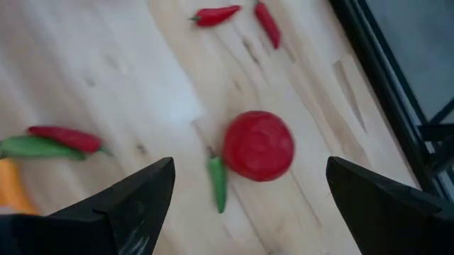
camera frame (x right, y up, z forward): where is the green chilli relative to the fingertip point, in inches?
(-0.9, -1.4, 4.7)
